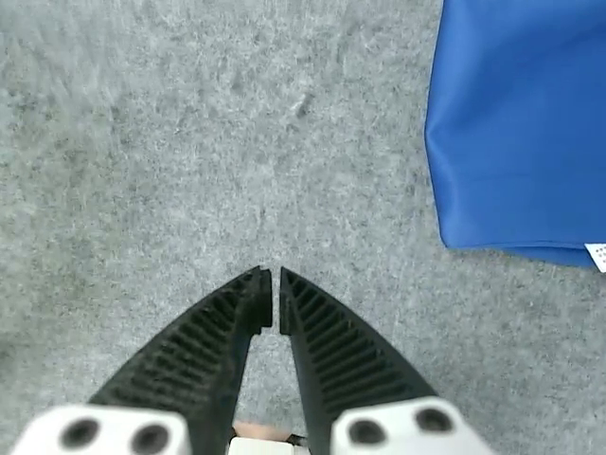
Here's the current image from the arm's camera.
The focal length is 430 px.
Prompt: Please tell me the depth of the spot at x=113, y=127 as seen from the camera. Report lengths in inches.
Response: I'd estimate 10.5 in.

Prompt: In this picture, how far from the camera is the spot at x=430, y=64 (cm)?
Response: 25.5 cm from the camera.

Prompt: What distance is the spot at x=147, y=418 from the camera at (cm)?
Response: It's 7.6 cm away.

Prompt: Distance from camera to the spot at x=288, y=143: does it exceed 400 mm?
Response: No

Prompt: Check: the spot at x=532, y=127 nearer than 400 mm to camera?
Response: Yes

